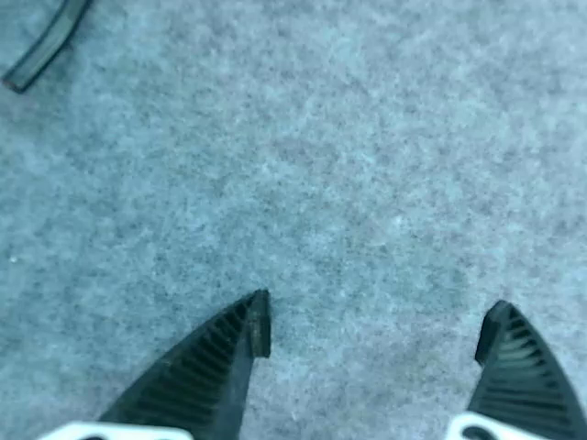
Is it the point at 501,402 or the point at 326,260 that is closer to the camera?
the point at 501,402

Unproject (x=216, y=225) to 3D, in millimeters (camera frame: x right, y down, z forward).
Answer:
(-24, 1, 115)

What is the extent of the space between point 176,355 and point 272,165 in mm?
55

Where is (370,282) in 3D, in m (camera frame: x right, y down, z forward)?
(0.019, 0.018, 0.121)

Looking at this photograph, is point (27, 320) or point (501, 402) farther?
point (27, 320)

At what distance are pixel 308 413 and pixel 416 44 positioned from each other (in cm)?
11.1

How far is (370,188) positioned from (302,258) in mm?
28

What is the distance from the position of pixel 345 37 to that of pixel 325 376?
9.7cm

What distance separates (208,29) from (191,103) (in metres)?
0.02

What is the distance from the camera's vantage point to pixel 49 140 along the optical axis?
0.11 m

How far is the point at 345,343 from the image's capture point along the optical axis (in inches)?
4.73

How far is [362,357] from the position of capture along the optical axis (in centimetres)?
12.1

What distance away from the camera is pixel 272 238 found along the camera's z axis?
11.7 cm

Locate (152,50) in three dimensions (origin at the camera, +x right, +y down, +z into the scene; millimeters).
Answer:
(-41, -46, 113)

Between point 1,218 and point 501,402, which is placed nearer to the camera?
point 501,402

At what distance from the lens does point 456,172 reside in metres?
0.12

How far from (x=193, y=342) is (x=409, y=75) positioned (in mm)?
93

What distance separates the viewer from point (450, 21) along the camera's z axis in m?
0.12

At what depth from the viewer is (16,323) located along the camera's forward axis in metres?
0.11

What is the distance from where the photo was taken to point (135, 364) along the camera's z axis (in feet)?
0.37

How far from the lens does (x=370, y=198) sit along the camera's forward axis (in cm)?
12.0
